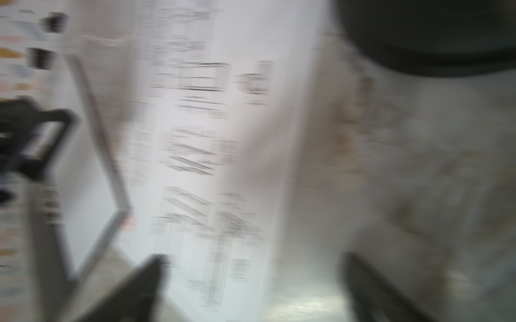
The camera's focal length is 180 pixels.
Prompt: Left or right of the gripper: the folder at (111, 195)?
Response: left

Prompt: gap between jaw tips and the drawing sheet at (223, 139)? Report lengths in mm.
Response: 81

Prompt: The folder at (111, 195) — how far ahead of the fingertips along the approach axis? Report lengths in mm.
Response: 127

